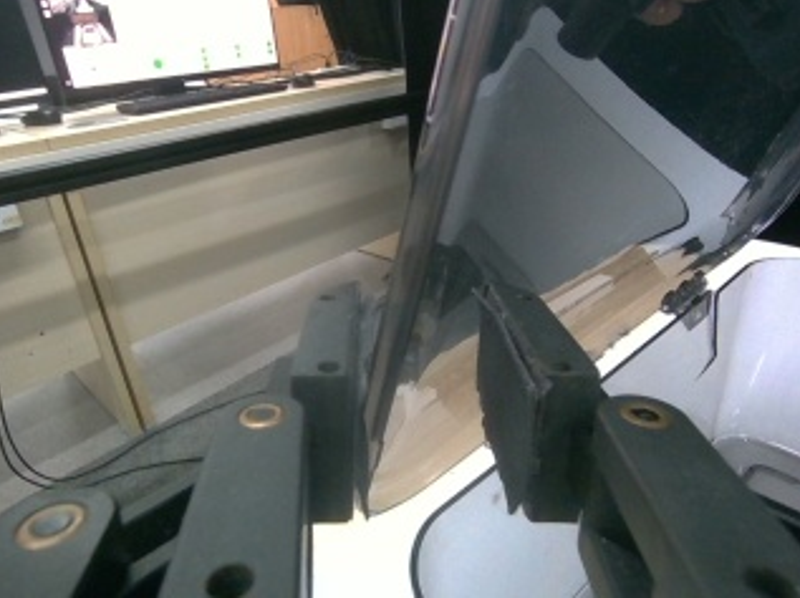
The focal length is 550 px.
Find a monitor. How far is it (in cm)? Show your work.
Location: (129, 41)
Edges: (39, 47), (276, 47)
Span in pixels = 276 − 39 = 237 px
Real span ≈ 61.1 cm
Distance = focal length × real span / span in pixels = 550 × 61.1 / 237 = 141.8 cm
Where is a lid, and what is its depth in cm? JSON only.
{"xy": [634, 124], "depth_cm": 13.5}
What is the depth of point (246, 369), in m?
1.610
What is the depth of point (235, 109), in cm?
123.1
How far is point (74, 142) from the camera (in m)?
1.072
